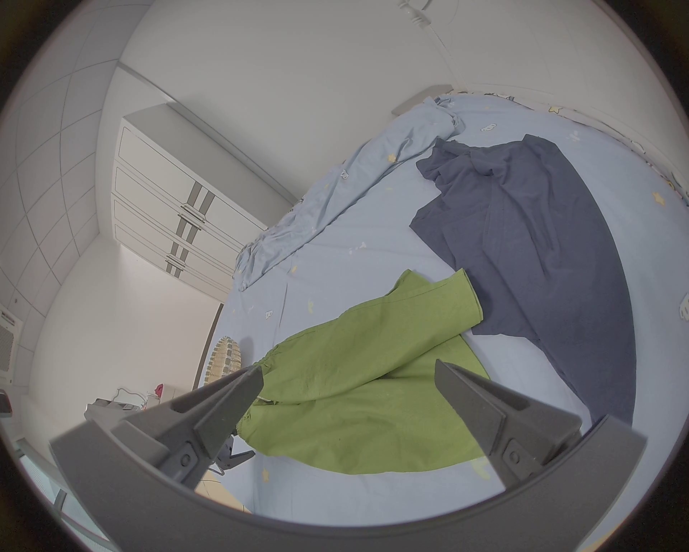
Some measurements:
I want the depth gap: how far behind the point at <436, 312> is the point at <243, 134>?

95.8 cm

In this image, is the point at <243, 316> over 55 cm away from the camera? (yes/no)

yes

How far does the camera sit from the point at <441, 249>?

30.3 cm

Which one is more distant from the lens: the point at <457, 348> or the point at <318, 119>?

the point at <318, 119>

Please estimate how far the point at <243, 134> lies from the point at <441, 249>.

175.1 cm

